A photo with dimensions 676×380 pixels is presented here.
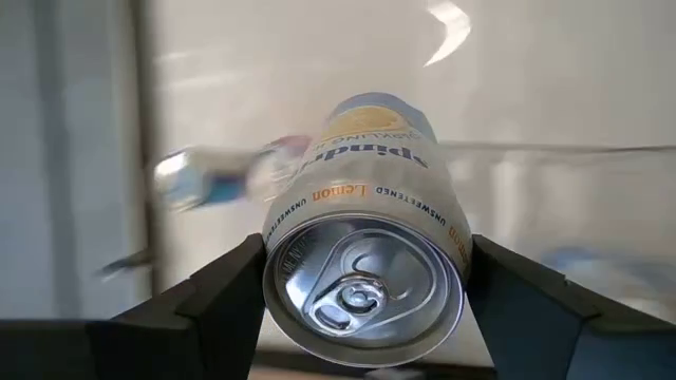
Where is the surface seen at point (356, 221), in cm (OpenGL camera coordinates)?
(0.4, -0.7, -8.6)

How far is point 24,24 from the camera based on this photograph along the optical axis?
0.48m

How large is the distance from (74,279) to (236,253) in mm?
551

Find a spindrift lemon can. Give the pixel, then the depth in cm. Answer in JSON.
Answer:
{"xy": [364, 253], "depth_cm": 9.0}

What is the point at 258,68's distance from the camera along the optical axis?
40.3 cm

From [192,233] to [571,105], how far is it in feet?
1.48

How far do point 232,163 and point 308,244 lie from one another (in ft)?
0.88

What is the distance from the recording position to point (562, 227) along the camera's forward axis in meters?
0.34

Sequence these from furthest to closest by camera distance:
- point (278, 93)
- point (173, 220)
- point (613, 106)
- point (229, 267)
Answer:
point (173, 220)
point (278, 93)
point (613, 106)
point (229, 267)

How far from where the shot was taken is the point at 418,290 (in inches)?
3.65

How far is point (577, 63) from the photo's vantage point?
0.32 metres

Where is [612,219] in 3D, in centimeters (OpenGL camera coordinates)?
(26.2, -2.5, -32.6)

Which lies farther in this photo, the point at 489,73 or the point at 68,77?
the point at 68,77

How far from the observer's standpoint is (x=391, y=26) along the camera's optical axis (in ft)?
1.19

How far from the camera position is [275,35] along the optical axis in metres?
0.40

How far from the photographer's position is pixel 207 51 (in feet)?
1.37

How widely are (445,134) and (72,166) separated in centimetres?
50.5

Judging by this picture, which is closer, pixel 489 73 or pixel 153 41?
pixel 489 73
